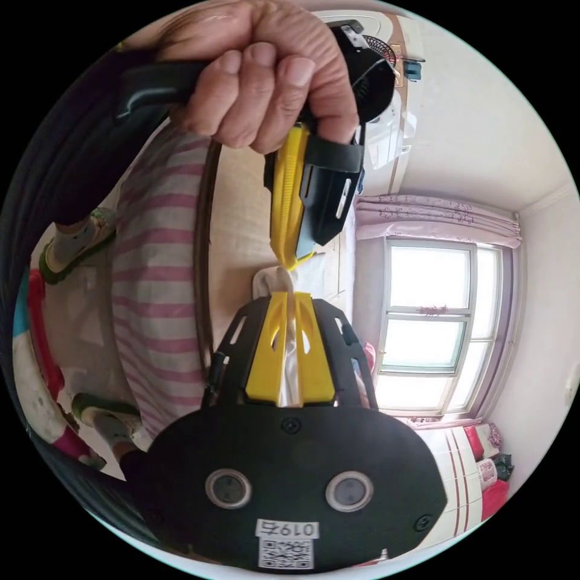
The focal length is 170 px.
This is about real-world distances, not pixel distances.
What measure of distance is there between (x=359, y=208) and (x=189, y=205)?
2720 millimetres

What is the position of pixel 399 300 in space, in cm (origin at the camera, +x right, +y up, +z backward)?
(192.3, -10.8, -264.8)

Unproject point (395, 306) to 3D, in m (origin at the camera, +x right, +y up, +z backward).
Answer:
(1.858, -0.204, -2.685)

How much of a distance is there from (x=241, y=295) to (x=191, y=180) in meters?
0.17

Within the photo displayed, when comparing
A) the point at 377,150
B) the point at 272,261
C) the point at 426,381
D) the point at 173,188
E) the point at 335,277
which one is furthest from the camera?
the point at 426,381

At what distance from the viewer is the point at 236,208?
0.664ft

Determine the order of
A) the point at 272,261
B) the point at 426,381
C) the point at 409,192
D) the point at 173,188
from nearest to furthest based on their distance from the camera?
the point at 173,188
the point at 272,261
the point at 409,192
the point at 426,381

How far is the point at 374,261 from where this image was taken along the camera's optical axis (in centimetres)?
252.9

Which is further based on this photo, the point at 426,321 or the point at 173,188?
the point at 426,321

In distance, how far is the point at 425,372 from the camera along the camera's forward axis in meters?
2.42

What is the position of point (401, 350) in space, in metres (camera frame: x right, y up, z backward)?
(2.059, -1.031, -2.675)

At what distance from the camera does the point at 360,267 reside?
2625mm

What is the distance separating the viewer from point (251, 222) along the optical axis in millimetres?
232

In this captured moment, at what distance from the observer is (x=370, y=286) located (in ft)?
8.57

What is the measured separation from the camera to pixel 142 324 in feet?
0.59

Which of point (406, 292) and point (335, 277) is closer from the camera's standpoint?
point (335, 277)

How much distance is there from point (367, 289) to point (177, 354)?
111.17 inches

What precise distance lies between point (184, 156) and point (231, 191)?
0.10 m

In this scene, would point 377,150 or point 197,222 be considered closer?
point 197,222

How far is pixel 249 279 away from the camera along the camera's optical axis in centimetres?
24.0

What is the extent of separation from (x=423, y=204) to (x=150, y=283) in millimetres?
3088

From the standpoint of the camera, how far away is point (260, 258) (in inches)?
10.25

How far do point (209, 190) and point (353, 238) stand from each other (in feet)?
7.21
